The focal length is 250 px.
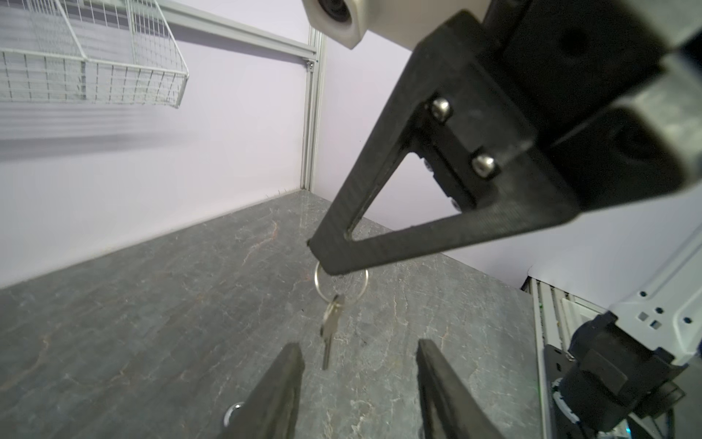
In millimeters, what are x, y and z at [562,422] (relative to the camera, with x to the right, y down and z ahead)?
(271, 253, 322)

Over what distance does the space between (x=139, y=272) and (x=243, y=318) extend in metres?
0.210

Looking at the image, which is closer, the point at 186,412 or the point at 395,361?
the point at 186,412

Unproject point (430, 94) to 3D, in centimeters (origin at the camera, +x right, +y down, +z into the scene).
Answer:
(2.2, -3.3, 7.2)

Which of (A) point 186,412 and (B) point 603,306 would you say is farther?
(B) point 603,306

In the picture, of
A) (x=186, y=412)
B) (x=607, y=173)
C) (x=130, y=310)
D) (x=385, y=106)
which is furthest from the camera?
(x=130, y=310)

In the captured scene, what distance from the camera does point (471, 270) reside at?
1.975 feet

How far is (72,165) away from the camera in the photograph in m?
0.409

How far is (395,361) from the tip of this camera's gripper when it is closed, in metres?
0.315

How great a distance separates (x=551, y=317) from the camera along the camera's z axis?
50.8 cm

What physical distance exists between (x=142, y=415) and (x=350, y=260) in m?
0.344

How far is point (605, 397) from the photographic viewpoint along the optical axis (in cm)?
29.5

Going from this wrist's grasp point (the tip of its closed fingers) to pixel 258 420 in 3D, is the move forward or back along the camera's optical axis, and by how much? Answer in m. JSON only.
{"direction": "back", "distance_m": 0.034}

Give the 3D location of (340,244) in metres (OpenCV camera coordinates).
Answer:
(-0.005, 0.009, 0.084)

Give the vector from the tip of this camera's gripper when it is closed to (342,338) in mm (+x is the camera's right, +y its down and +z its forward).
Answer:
(-19, 127, 289)

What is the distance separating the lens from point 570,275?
0.586m

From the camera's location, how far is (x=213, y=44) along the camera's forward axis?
52.1 centimetres

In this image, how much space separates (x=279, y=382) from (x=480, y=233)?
0.071m

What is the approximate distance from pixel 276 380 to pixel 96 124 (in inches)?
22.67

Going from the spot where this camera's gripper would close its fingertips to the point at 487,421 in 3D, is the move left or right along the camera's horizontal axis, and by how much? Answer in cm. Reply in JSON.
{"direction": "right", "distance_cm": 3.4}

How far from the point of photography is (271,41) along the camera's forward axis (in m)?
0.591

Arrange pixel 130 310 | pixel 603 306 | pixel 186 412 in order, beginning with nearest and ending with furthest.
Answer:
pixel 186 412 → pixel 130 310 → pixel 603 306

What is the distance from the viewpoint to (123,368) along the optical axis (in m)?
0.298

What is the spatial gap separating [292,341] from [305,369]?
45 mm

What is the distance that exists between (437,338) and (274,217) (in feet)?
1.539

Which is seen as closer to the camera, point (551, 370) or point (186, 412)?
point (186, 412)

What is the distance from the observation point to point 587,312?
1.768 ft
